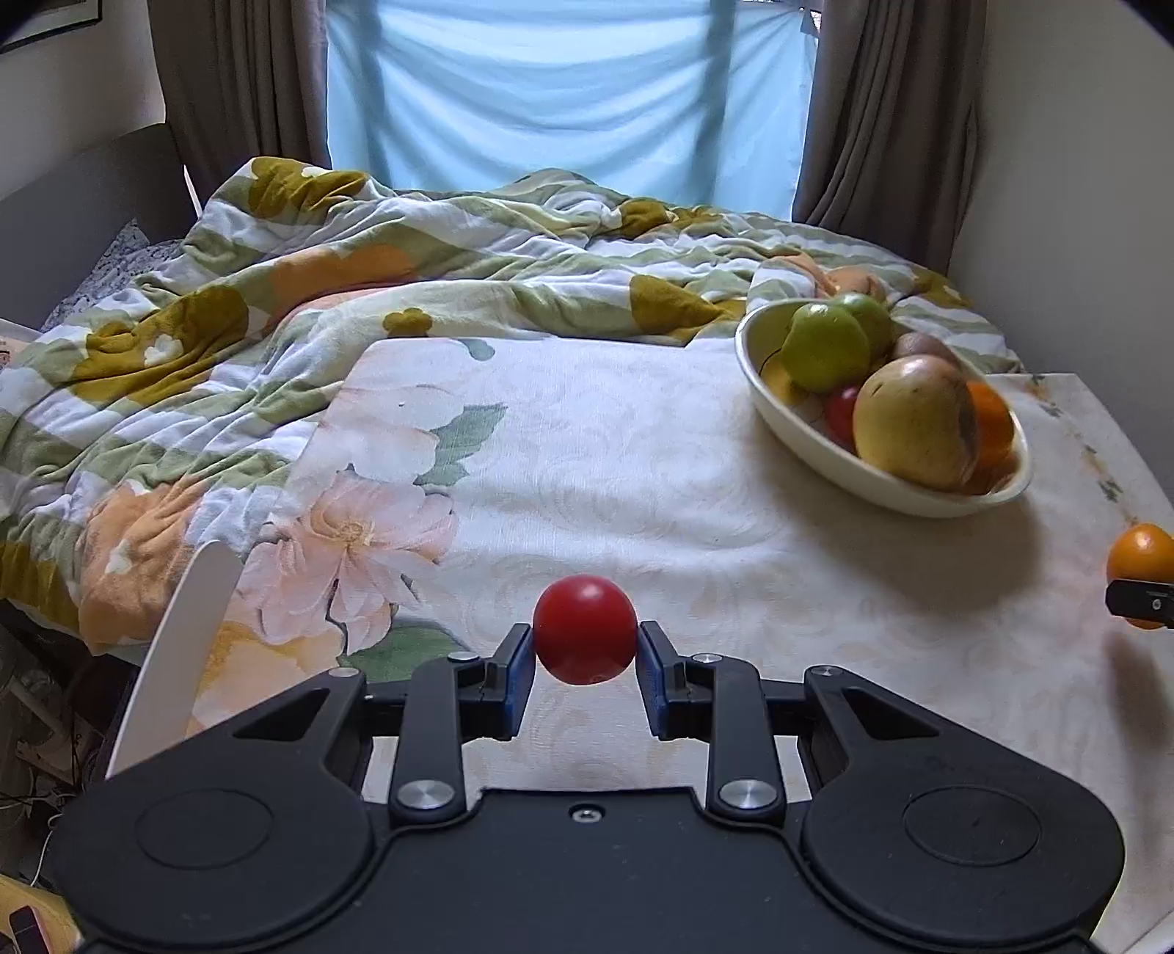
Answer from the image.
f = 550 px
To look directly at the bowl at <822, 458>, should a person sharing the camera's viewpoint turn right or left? right
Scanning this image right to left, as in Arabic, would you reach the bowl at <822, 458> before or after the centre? before
